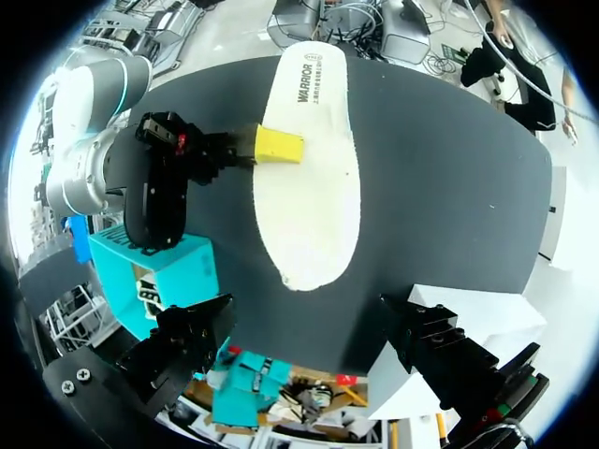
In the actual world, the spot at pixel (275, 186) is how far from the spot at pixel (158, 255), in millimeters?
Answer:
267 mm
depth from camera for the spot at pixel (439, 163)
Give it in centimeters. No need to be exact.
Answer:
25 cm
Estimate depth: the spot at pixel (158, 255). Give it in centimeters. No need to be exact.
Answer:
27 cm
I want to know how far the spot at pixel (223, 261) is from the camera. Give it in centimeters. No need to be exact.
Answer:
38 cm
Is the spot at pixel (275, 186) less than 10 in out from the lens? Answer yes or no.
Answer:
Yes
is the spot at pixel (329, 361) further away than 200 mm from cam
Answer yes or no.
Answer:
Yes
